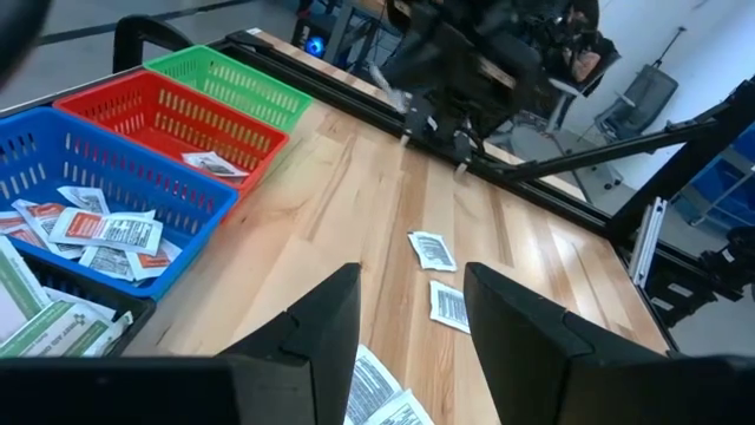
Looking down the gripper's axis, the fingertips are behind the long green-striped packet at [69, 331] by 5.9 centimetres.
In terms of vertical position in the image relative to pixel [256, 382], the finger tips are further up.
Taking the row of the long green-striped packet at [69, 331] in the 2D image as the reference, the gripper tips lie above it.
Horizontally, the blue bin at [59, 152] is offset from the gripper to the left.
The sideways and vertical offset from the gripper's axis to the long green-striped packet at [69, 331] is 16.4 centimetres left and 6.2 centimetres down.
